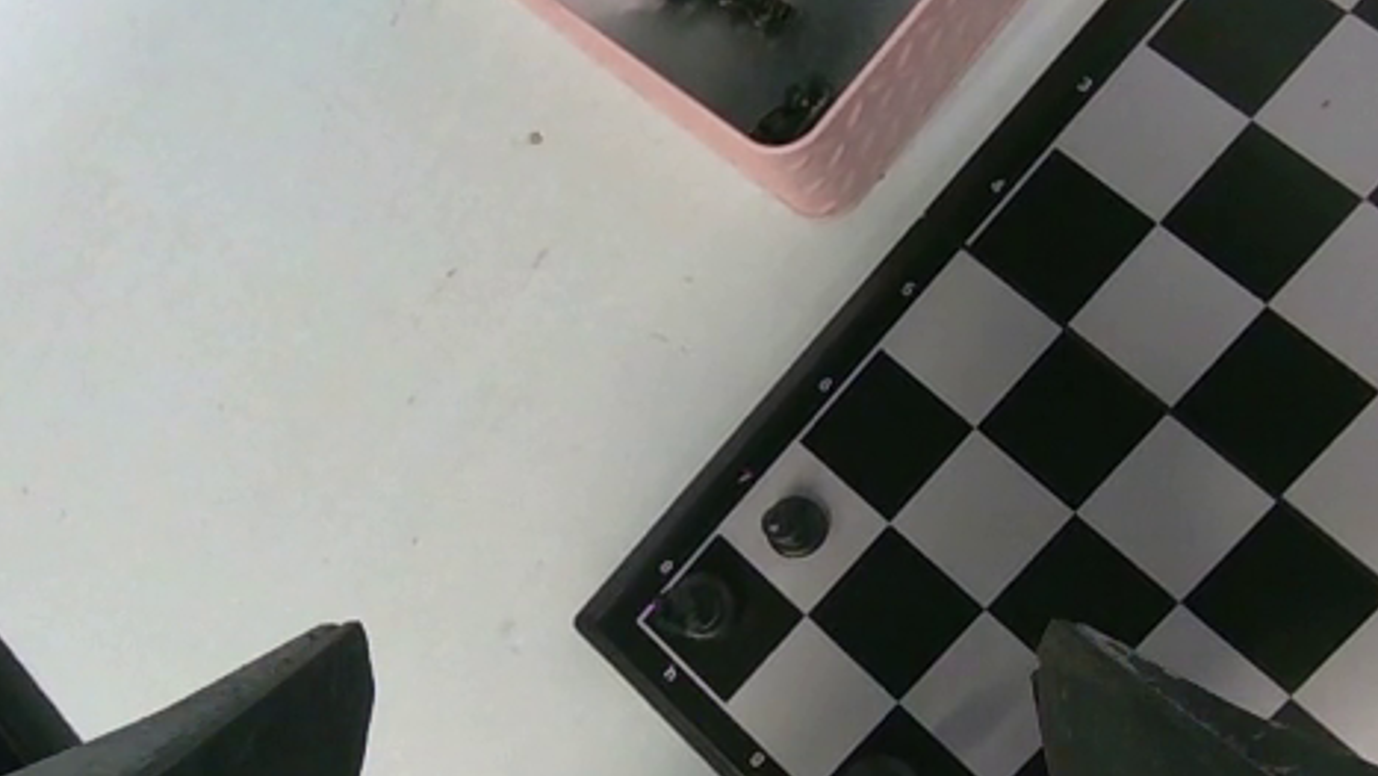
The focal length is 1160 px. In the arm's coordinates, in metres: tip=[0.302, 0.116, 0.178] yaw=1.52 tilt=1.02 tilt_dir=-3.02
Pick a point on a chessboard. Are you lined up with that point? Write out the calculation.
Chessboard: pixel (1243, 376)
Where the gripper would land if it went straight down: (867, 644)
Offset right in the picture ≈ 0.090 m
Offset up in the picture ≈ 0.062 m
Picture right, in the arm's axes = (cos(yaw), sin(yaw)) = (cos(1.52), sin(1.52)) = (0.051, 0.999)
Picture up, in the arm's axes = (-sin(yaw), cos(yaw)) = (-0.999, 0.051)
Move = offset right * picture right + offset up * picture up = 0.090 * (0.051, 0.999) + 0.062 * (-0.999, 0.051) = (-0.057, 0.093) m
Goal = tip + move = (0.302, 0.116) + (-0.057, 0.093) = (0.245, 0.209) m
Distance to move = sqrt((-0.057)^2 + 0.093^2) = 0.109 m
Lined up (within 0.02 m)? 0.109 >= 0.02, so no
